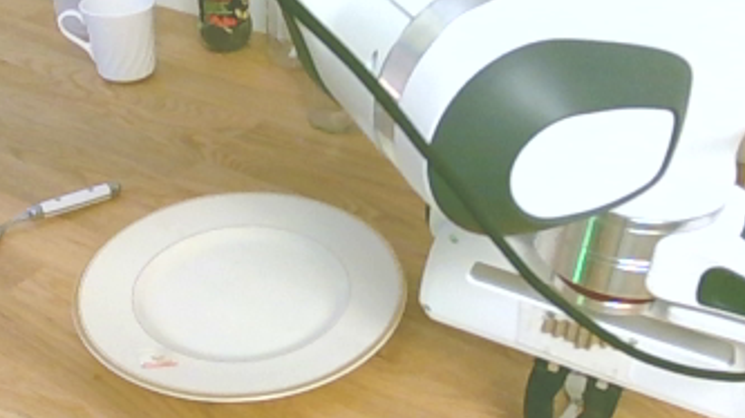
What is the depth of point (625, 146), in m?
0.328
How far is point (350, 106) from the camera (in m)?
0.388
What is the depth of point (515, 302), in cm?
48.4
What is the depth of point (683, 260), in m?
0.397
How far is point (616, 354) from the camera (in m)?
0.469
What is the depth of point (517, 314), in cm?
48.7
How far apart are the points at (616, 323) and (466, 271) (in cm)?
8.3
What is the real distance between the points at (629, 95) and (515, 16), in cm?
4.9
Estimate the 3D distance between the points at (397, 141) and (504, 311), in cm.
17.6
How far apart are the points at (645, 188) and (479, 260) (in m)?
0.143
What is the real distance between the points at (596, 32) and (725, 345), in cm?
19.7
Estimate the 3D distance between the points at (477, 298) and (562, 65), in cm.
20.5
